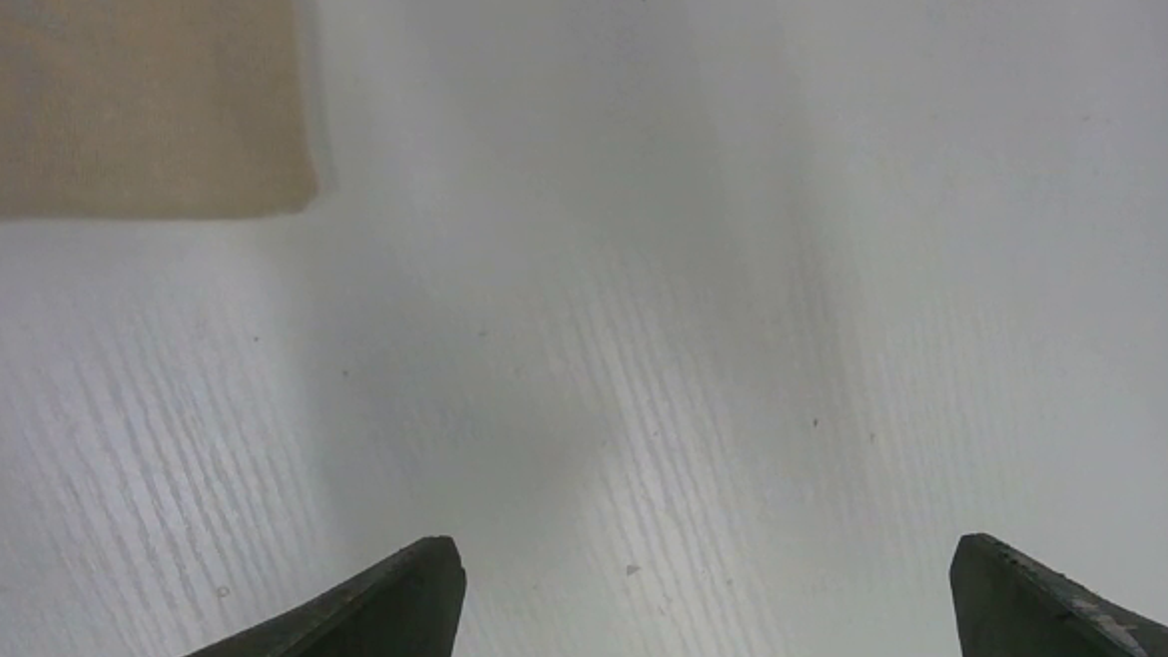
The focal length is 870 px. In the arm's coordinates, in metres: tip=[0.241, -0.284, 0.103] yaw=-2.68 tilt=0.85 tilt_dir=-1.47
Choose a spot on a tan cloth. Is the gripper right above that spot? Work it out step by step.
Tan cloth: at (76, 86)
Where the gripper would land: (583, 486)
Error right in the image ≈ -0.104 m
Error up in the image ≈ 0.090 m
Image right, in the arm's axes = (cos(yaw), sin(yaw)) = (cos(-2.68), sin(-2.68)) = (-0.895, -0.445)
Image up, in the arm's axes = (-sin(yaw), cos(yaw)) = (0.445, -0.895)
Move = error right × image right + error up × image up = -0.104 × (-0.895, -0.445) + 0.090 × (0.445, -0.895) = (0.133, -0.034) m
New position = tip + move = (0.241, -0.284) + (0.133, -0.034) = (0.374, -0.318) m
Distance to move = √(0.133² + (-0.034)²) = 0.137 m
Lined up (within 0.02 m)? 0.137 ≥ 0.02, so no
